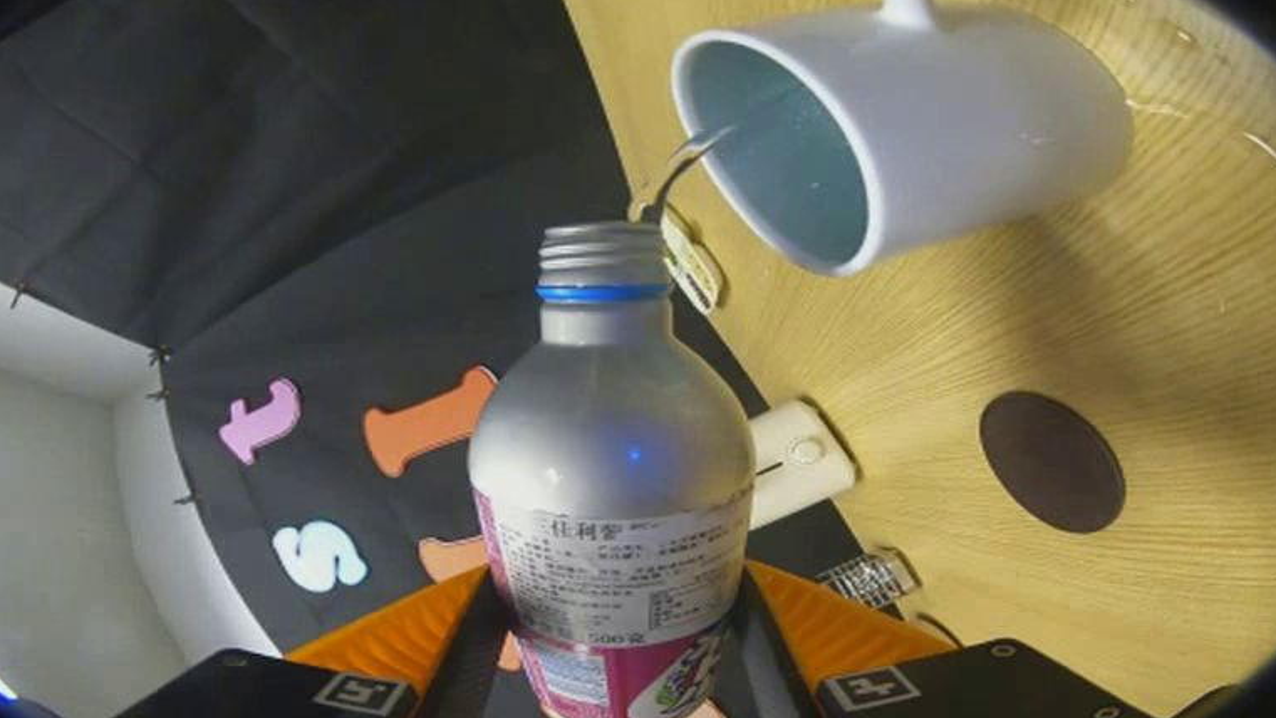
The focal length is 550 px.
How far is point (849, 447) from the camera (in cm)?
39.7
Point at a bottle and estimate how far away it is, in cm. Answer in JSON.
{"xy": [612, 468], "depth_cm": 9.5}
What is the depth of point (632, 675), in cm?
10.9
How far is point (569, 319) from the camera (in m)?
0.10
